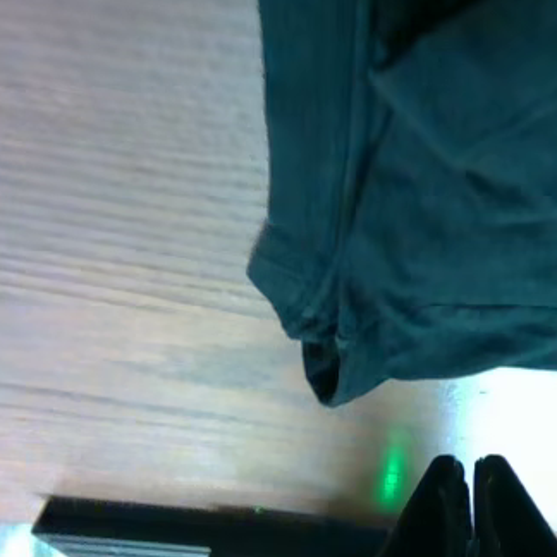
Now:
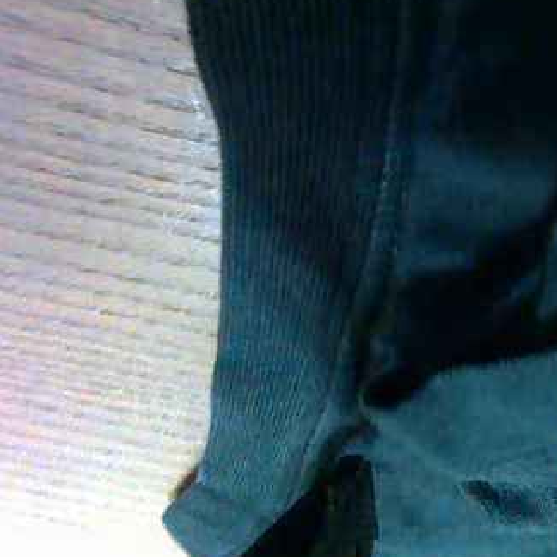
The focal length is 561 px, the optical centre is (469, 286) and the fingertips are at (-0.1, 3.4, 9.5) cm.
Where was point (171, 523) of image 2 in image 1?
[253, 270]
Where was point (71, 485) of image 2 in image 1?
[176, 256]
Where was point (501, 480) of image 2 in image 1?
[494, 173]
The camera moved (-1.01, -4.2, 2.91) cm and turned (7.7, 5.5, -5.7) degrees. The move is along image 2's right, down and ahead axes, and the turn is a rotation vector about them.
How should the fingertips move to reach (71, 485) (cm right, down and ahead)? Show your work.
Match in image 1: (176, 256)
Lens distortion: small
With the camera's turn undone = (176, 256) rotated by (-7.7, -5.5, 5.7) degrees = (105, 298)
Disparity in y = 298 - 485 = -187 px
Pixels from centre = 298 - 286 = 12 px
Depth = (focal length * move down - pixels from centre * move ahead) / disparity = (561 * (-4.2) - 12 * 2.91) / (-187) = (-2356.2 - 34.92) / (-187) = -2391.12 / (-187) = 12.8 cm
Right of the camera = (x - centre x) * depth / focal length = (71 - 469) * 12.8 / 561 = -9.1 cm
Down from the camera = (y - centre y) * depth / focal length = (485 - 286) * 12.8 / 561 = 4.5 cm
From the fingertips = (right, down, depth) - fingertips = (-9.1, 4.5, 12.8) - (-0.1, 3.4, 9.5) = (-9.0, 1.1, 3.3) cm
Would closing now pinch that exact spot? no
